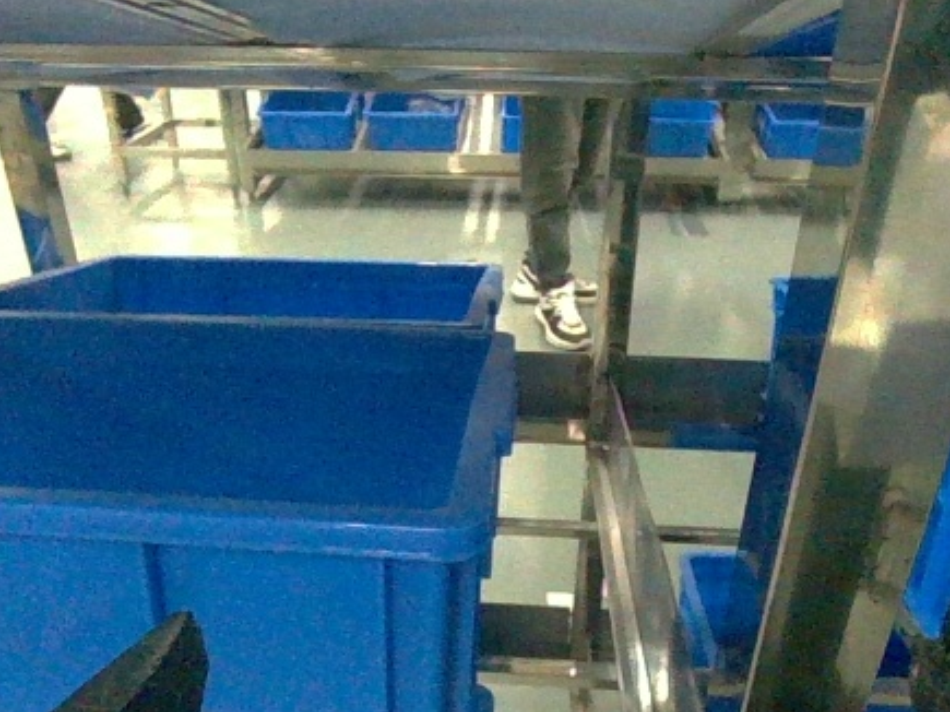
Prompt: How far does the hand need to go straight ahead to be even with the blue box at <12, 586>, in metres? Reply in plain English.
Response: In the pointing direction, the distance still to close between the jaws and the blue box at <12, 586> is 0.213 metres.

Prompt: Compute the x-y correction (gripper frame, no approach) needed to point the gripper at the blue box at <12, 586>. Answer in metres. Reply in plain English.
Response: In the gripper's frame, pointing the fingers straight at the blue box at <12, 586> calls for a shift of 0.212 metres left and 0.179 metres down.

